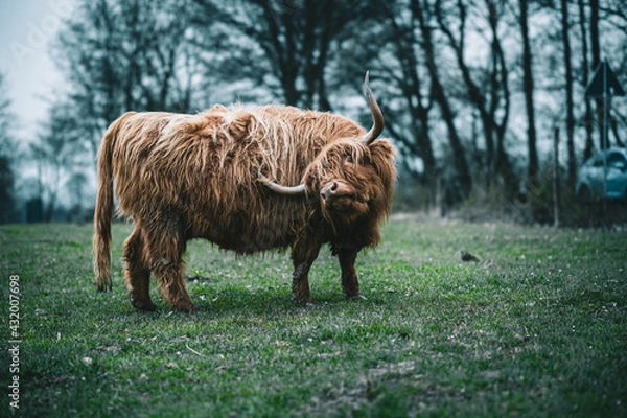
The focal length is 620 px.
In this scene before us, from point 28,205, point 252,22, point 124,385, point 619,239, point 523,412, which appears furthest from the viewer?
point 28,205

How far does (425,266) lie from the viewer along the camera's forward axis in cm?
826

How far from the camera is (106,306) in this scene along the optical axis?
21.1ft

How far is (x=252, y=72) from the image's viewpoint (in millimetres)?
23125

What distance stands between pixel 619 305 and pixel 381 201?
2323 millimetres

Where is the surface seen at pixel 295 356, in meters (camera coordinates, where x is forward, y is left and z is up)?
(4.30, 0.13, -1.03)

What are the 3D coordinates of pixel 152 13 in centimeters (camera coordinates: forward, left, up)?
(2434, 635, 770)

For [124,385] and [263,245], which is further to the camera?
[263,245]

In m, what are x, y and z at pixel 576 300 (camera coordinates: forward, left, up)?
(5.67, -2.41, -0.84)

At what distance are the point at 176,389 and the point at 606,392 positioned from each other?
249 centimetres

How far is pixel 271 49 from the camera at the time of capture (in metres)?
23.3

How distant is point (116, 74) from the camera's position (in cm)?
2427

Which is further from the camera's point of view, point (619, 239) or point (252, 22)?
point (252, 22)

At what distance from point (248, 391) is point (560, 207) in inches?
459

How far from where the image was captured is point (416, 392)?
3.45 metres

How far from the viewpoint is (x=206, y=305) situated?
6.38 metres

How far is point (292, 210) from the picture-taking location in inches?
238

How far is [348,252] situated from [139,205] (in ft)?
7.03

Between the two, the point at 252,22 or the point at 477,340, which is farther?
the point at 252,22

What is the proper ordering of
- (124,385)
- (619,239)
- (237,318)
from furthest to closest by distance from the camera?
(619,239) > (237,318) > (124,385)

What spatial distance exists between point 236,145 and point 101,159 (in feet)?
4.87

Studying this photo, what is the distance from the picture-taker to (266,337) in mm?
4875

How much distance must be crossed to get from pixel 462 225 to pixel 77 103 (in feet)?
52.1
